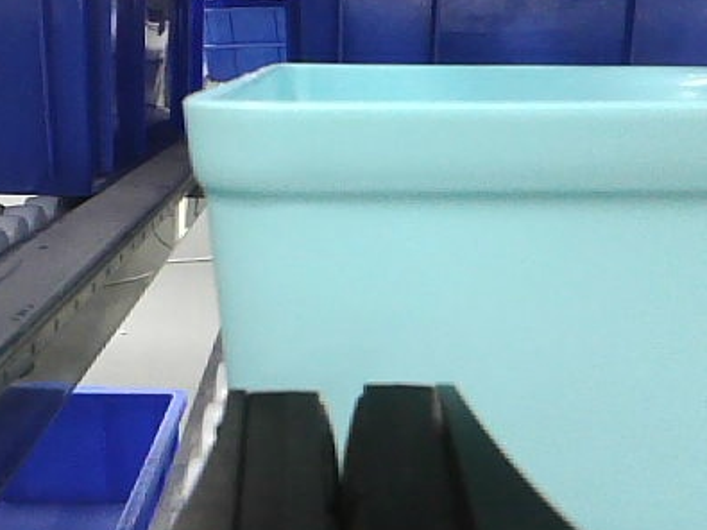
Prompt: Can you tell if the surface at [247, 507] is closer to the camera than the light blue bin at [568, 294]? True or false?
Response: true

